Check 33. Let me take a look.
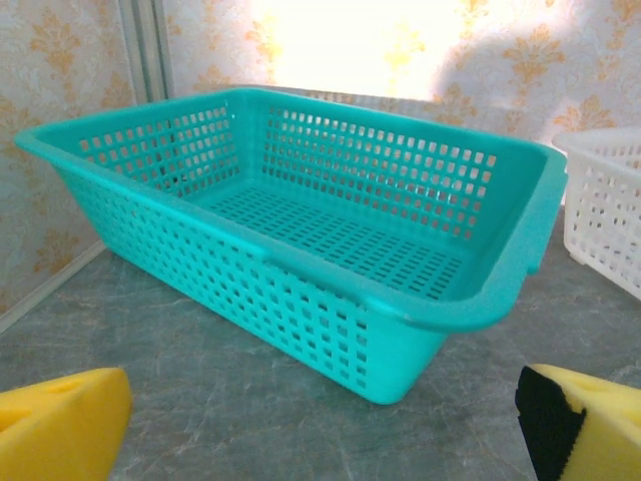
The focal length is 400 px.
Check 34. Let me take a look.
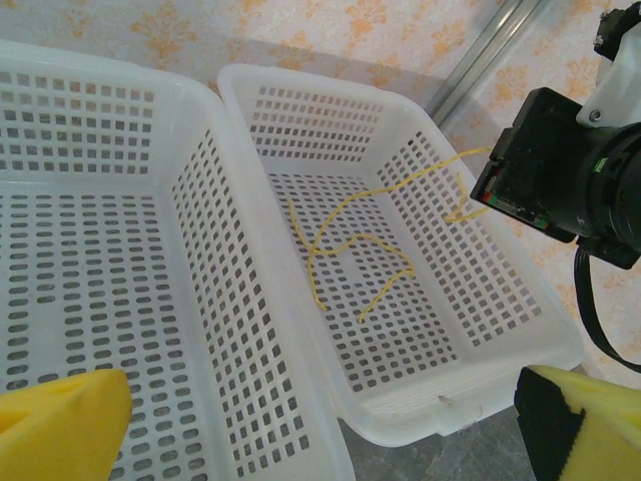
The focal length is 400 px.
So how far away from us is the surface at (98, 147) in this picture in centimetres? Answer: approximately 32.8 centimetres
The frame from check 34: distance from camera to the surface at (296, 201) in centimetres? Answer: approximately 44.1 centimetres
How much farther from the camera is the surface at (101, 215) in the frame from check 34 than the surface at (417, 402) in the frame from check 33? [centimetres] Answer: 10.2 centimetres
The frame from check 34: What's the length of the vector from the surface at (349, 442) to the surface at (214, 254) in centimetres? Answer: approximately 18.3 centimetres
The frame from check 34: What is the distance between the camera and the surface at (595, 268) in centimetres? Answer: approximately 47.8 centimetres
